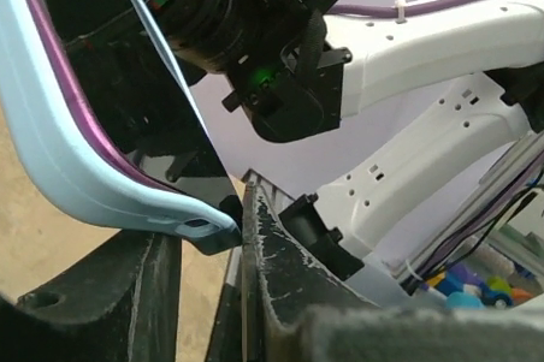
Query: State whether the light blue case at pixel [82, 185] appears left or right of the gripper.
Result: left
